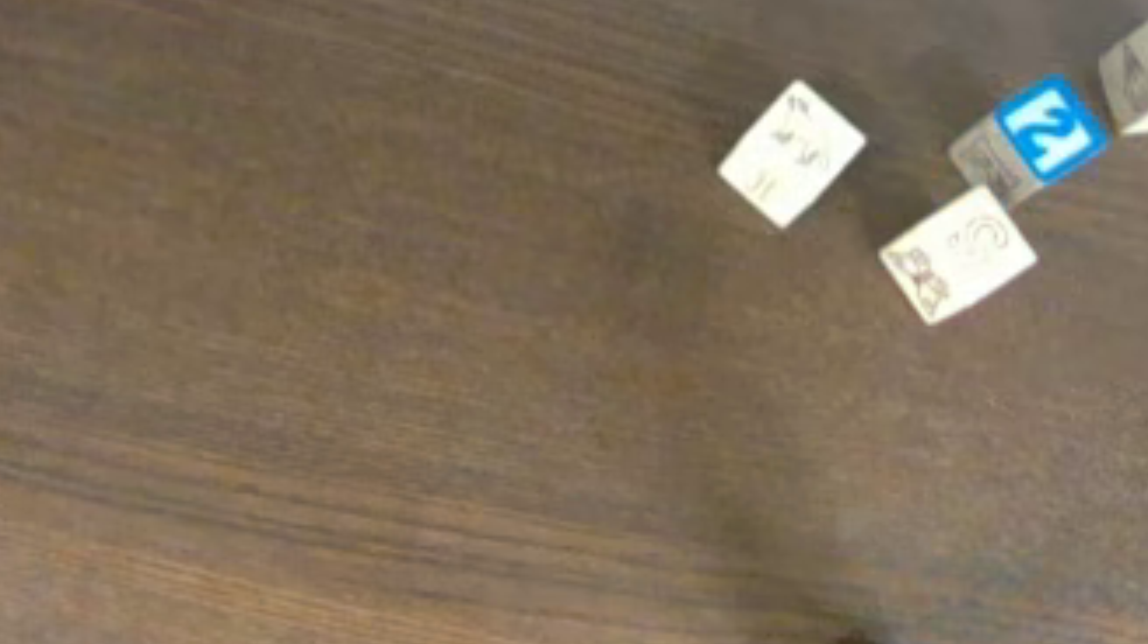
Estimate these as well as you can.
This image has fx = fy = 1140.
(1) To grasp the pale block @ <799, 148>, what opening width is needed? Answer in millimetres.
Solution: About 39 mm
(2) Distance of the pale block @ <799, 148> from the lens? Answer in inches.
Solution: About 14.4 in
